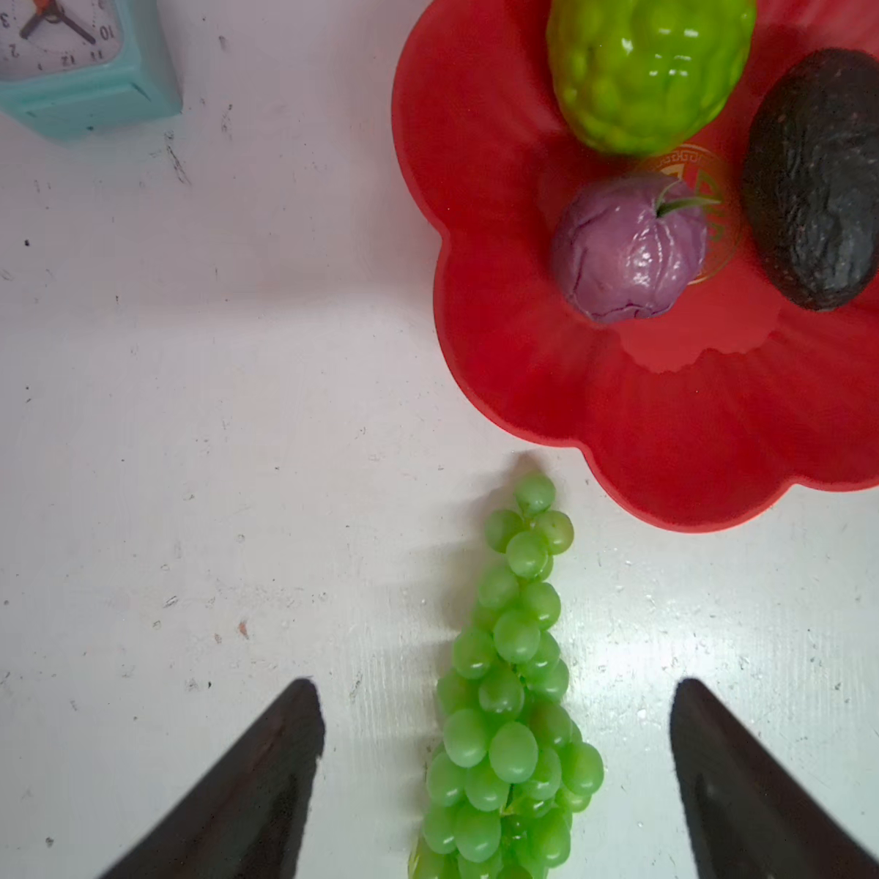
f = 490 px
If x increases rightward in the image, is the image x of the black avocado minus the image x of the wrinkled purple round fruit at (634, 233) positive or negative?
Answer: positive
If a box is put right beside the wrinkled purple round fruit at (634, 233) on its left-hand side in the picture, is it horizontally closer to the black avocado than the wrinkled purple round fruit at (634, 233) is?
Answer: no
Is it true that the part of the red flower-shaped fruit bowl at (722, 401) is anywhere but the left half of the image?
Answer: yes
